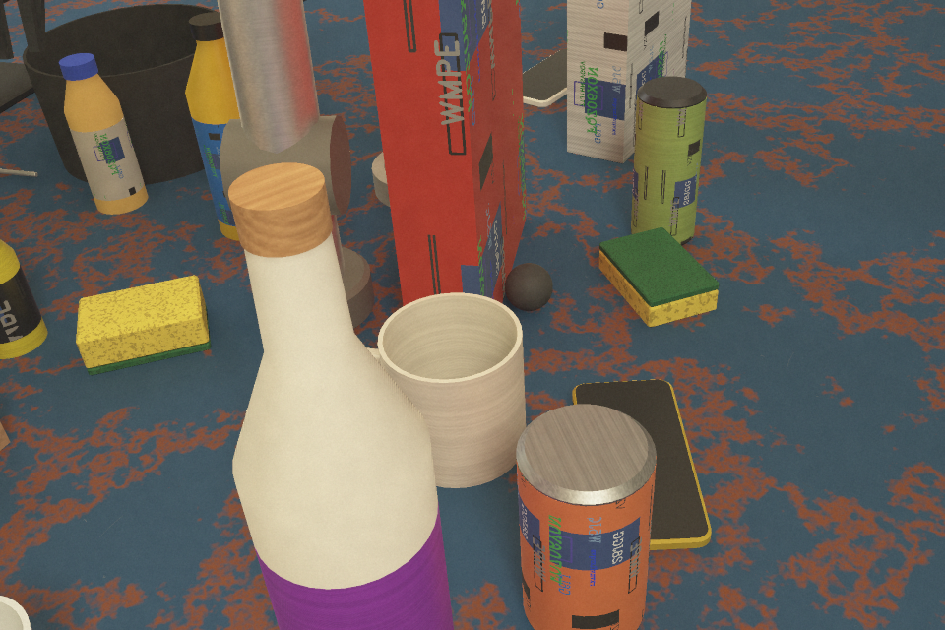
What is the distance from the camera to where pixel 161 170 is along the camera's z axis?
940 mm

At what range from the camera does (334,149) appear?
655 millimetres

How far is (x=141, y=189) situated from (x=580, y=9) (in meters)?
0.444

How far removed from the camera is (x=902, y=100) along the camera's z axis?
3.248ft

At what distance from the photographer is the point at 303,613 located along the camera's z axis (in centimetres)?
37.1

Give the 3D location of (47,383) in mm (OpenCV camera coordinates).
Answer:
(-315, 51, 703)

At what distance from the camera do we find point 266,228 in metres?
0.289

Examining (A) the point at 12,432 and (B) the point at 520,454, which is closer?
(B) the point at 520,454

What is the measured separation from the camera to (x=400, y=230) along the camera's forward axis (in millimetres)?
634

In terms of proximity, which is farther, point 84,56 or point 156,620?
point 84,56

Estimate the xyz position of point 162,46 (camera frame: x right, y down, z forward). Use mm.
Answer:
(-345, -299, 1057)

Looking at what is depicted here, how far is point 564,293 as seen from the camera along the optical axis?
0.754 meters

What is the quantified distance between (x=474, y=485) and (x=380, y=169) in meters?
0.391

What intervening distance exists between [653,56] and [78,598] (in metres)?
0.677

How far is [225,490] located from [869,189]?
24.12 inches

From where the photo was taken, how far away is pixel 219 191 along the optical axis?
82.2 cm

